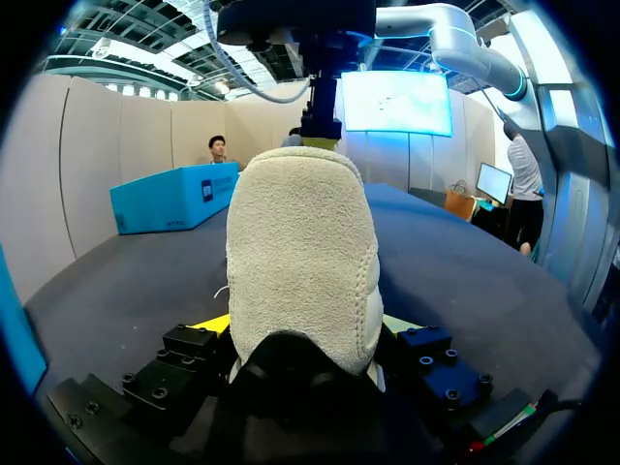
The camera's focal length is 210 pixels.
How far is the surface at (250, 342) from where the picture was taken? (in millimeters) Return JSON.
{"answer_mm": 76}

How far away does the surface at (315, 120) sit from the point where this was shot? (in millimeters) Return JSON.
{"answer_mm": 103}

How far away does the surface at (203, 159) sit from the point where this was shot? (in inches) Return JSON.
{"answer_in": 89.8}

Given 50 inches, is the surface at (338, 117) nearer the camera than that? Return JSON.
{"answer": false}

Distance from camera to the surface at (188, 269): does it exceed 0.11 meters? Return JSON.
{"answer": true}

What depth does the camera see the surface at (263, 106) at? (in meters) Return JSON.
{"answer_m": 2.130}

